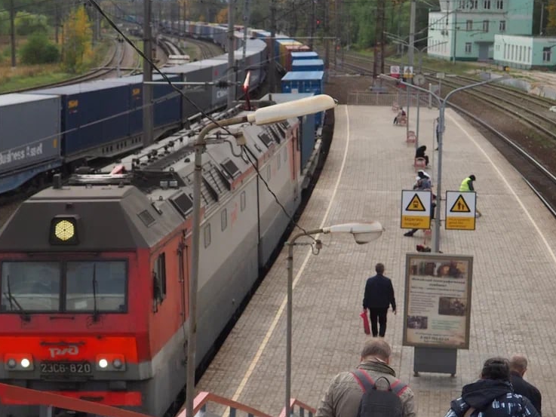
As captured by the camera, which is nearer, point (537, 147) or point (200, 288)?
point (200, 288)

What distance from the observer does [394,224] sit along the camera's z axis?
31522 mm

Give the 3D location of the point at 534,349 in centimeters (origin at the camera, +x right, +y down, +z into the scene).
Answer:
(417, 230, 1949)

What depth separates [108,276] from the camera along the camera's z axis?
515 inches

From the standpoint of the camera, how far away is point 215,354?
62.2 ft

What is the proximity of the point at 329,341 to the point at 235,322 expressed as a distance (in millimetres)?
1905

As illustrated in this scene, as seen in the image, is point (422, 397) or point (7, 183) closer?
point (422, 397)

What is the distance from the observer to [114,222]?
1312 cm

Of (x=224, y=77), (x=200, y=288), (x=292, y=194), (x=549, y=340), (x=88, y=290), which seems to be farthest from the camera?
(x=224, y=77)

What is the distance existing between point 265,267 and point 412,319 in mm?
8269

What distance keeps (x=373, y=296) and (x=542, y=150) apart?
1245 inches

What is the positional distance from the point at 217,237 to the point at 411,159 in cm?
2792

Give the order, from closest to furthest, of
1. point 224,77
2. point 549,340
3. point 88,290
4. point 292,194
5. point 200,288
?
1. point 88,290
2. point 200,288
3. point 549,340
4. point 292,194
5. point 224,77

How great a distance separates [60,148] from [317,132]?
17.5 m

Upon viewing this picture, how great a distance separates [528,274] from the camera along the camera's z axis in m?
25.7

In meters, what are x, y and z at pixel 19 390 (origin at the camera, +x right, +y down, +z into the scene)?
(-1.11, 0.78, 5.03)

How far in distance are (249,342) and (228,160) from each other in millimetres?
3148

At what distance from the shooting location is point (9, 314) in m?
12.9

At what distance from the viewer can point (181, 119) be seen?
1728 inches

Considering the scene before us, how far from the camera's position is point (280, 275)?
25089mm

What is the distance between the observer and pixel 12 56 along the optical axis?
2896 inches

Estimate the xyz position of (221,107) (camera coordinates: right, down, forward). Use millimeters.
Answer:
(-2067, -3684, 43306)

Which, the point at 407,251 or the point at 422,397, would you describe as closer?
the point at 422,397
